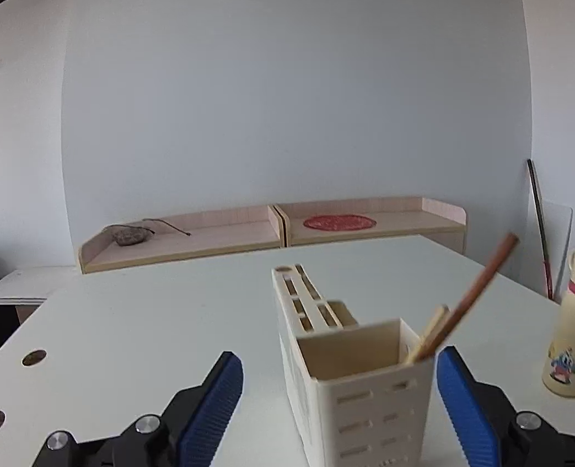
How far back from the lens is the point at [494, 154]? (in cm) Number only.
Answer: 172.6
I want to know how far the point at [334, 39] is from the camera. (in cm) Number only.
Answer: 149.8
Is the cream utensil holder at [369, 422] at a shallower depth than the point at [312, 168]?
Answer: yes
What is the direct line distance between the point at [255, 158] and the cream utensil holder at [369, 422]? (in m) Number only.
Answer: 1.503
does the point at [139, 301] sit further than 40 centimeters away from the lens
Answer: yes
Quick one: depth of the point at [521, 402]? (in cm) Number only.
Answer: 31.5
